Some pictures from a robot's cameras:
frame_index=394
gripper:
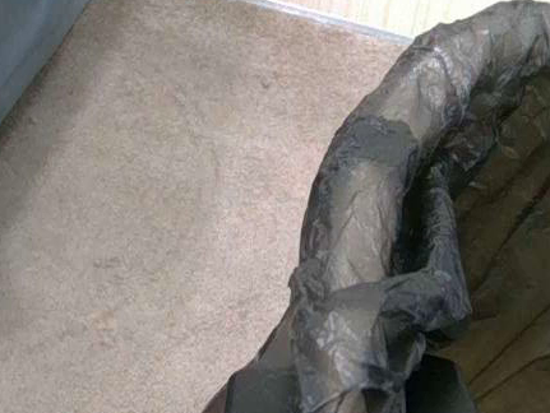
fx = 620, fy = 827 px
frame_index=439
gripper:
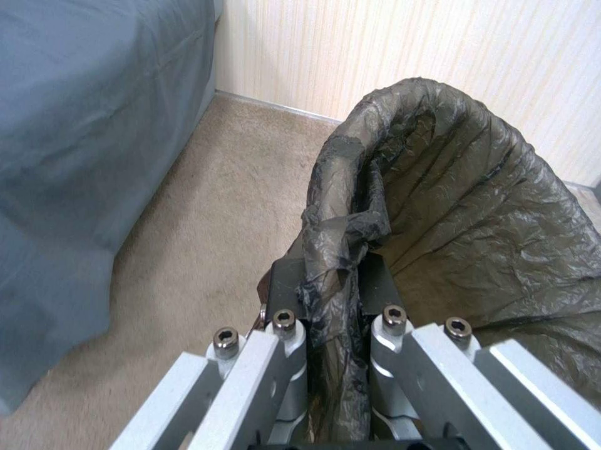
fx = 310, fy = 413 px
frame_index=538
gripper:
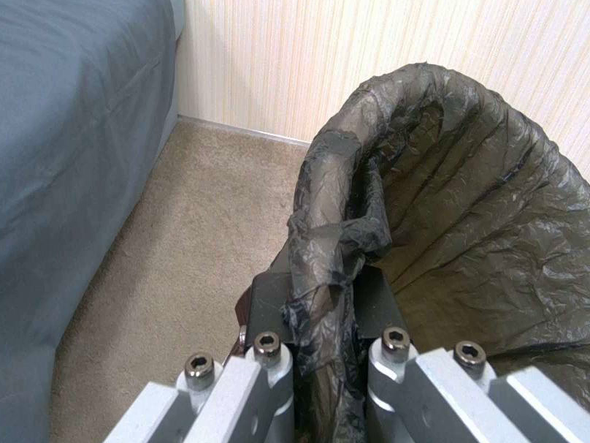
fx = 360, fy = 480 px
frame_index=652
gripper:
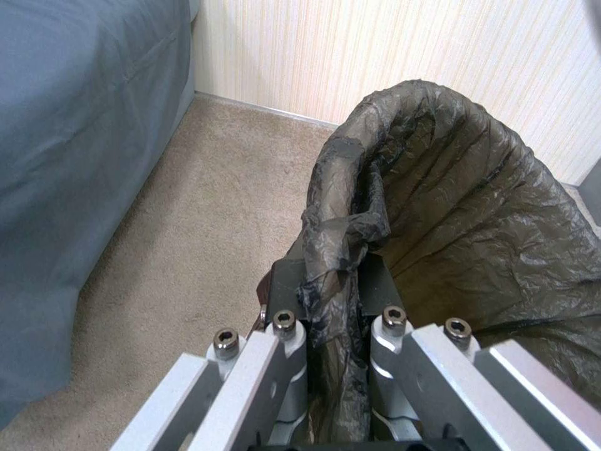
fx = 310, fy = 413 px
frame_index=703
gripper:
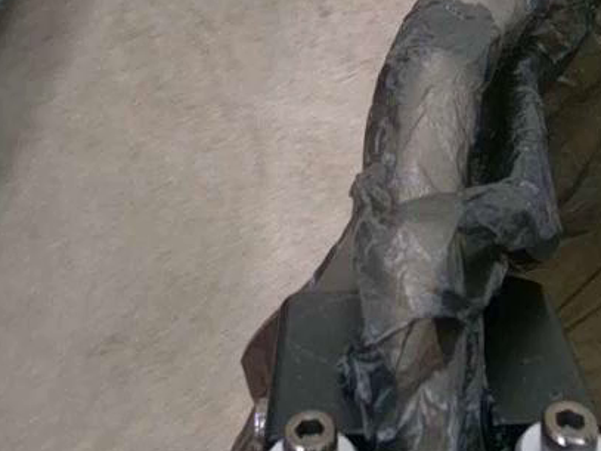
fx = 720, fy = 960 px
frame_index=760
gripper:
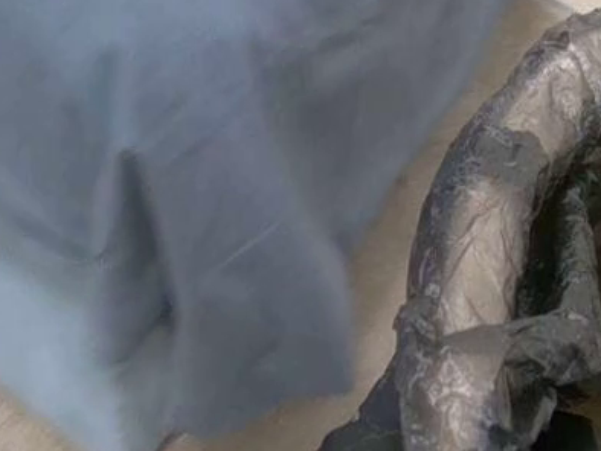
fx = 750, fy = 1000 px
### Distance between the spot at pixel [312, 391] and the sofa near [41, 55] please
19.7 cm or so.

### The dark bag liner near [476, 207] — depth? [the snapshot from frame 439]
Maybe 19.9 cm.

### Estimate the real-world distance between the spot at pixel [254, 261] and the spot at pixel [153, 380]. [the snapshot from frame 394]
It comes to 17.3 cm.

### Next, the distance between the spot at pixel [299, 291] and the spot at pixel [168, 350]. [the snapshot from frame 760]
I get 8.5 cm.

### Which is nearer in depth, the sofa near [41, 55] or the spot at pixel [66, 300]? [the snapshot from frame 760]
Going with the sofa near [41, 55].

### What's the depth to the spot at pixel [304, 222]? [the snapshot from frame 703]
60.9 cm.

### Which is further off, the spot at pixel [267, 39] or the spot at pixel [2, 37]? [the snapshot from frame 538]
Farther: the spot at pixel [267, 39]

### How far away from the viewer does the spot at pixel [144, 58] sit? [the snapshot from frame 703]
It's 67.7 cm away.

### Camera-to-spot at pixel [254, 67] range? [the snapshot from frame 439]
Depth: 87.8 cm.

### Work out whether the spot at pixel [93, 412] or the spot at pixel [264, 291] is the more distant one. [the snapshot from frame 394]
It would be the spot at pixel [264, 291].

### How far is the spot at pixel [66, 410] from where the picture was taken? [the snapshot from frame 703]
49.9 cm or so.

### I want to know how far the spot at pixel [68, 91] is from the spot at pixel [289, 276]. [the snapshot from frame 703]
23.7 cm or so.

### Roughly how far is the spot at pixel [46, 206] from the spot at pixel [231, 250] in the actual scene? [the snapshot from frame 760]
approx 8.7 cm

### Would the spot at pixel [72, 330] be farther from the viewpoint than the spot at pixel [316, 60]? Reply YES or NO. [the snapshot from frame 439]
NO

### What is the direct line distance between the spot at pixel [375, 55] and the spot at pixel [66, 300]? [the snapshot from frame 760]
It comes to 21.2 cm.

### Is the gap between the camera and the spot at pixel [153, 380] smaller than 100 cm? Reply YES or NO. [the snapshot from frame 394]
YES

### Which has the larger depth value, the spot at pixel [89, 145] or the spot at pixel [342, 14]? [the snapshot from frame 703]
The spot at pixel [342, 14] lies farther out.

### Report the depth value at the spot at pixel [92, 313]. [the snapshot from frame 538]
It's about 54.8 cm away.

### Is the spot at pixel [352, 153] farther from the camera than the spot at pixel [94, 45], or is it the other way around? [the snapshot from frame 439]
The spot at pixel [94, 45] is further.

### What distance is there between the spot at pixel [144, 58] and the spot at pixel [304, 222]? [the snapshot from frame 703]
It comes to 19.9 cm.

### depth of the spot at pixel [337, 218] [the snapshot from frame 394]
It's 12.2 cm away.

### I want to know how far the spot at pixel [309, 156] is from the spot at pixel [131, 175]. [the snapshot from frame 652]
I'd say 46.3 cm.

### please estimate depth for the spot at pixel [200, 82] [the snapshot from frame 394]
Maybe 92.5 cm.

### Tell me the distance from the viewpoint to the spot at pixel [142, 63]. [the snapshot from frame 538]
That's 52.7 cm.

